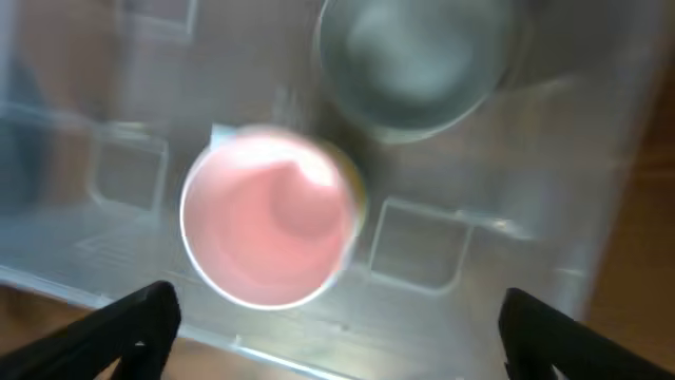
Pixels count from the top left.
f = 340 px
depth from camera for the grey-green bowl located at column 416, row 58
Report lengths in metres. Leave out the unit.
Answer: 0.275
Is the point at column 473, row 55 less than 0.7 meters away from where the picture was taken?
Answer: yes
Looking at this photo, is the point at column 44, row 87 farther from the camera than the point at column 461, row 281?
Answer: yes
Depth of the point at column 513, row 29 from the viewer? Report lengths in metres. Leave out the unit.
Answer: 0.273
I'd like the distance from the camera to the point at column 469, row 363. Report lengths in metres. Leave out the unit.
Answer: 0.298
Range to the point at column 536, row 120? Report lengths in metres. Leave out the unit.
Answer: 0.276
How far is the point at column 469, row 363 away from the grey-green bowl located at column 416, row 58? Report lengths in metres. Leave out the unit.
Answer: 0.265
